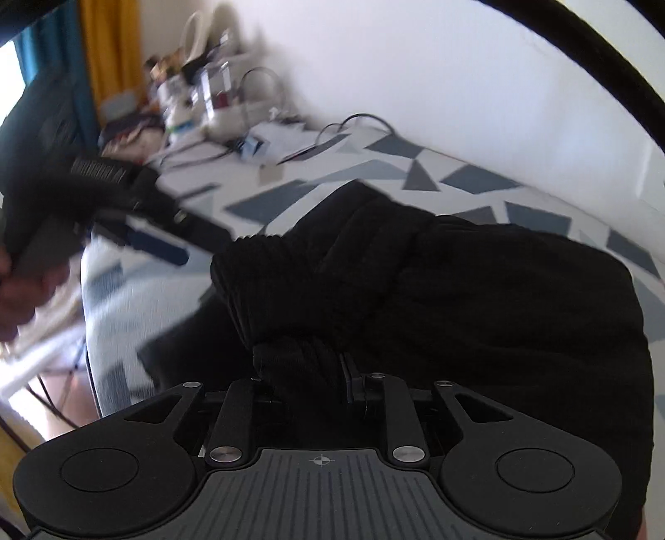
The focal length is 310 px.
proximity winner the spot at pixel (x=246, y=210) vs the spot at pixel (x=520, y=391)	spot at pixel (x=520, y=391)
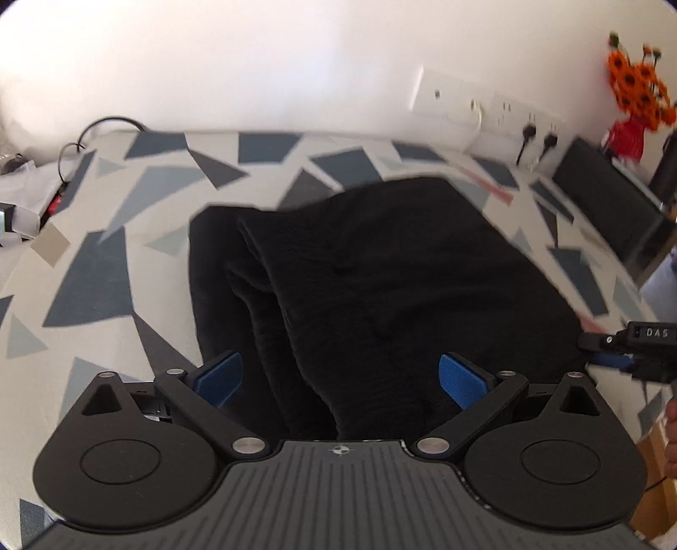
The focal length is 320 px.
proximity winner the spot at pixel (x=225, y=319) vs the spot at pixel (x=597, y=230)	spot at pixel (x=225, y=319)
